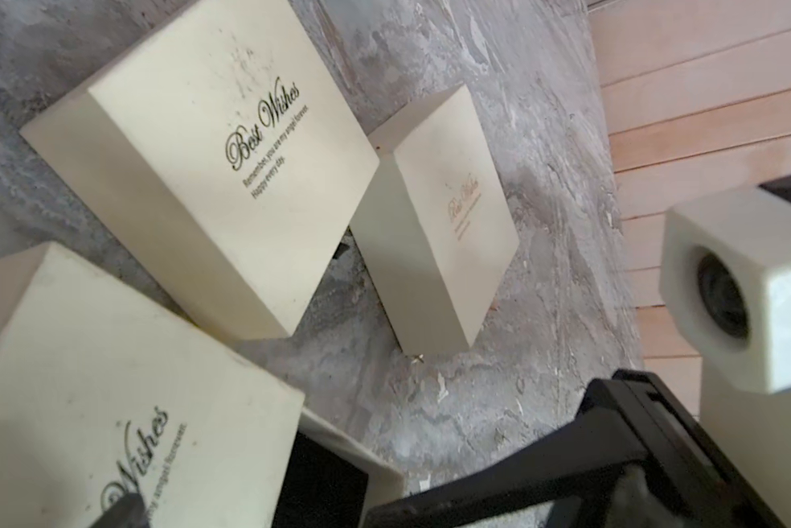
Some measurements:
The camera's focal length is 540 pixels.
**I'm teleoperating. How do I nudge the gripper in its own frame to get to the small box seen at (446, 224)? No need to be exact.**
Right by 3 cm; down by 3 cm; forward by 15 cm.

